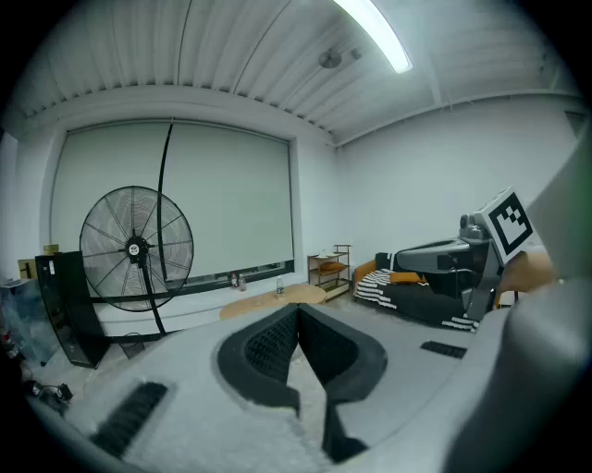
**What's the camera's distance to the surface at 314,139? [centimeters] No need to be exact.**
218

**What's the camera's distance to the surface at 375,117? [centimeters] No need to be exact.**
173

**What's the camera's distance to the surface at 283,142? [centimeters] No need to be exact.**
207

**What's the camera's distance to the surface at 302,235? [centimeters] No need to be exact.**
207

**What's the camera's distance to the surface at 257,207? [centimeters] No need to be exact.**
187

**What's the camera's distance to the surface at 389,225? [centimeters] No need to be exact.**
200

